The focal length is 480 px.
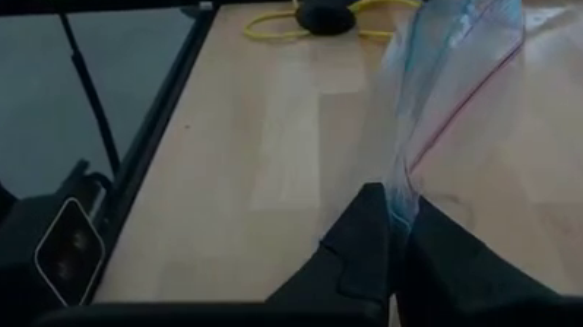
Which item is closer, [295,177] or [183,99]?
[295,177]

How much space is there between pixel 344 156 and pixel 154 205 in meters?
0.128

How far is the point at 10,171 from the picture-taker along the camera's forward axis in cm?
153.3

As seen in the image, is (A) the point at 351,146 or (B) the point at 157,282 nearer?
(B) the point at 157,282

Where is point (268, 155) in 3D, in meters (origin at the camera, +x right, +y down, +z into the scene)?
(-0.016, -0.006, 0.340)

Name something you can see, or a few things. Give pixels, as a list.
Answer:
- bag (453,81)

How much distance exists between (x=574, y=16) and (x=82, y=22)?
2457 millimetres

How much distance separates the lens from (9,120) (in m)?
1.771

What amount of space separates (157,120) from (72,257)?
0.561 feet

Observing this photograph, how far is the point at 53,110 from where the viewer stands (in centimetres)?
180.0

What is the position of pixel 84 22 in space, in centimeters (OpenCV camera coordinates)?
(-104.4, -71.7, 244.8)

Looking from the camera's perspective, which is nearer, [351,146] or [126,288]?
[126,288]

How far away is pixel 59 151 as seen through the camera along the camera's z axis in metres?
1.598

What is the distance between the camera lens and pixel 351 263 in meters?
0.068

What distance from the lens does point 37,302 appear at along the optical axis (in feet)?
0.736

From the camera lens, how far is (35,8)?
0.608 metres

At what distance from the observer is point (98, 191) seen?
29.5 centimetres

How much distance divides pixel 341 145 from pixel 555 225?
5.87 inches
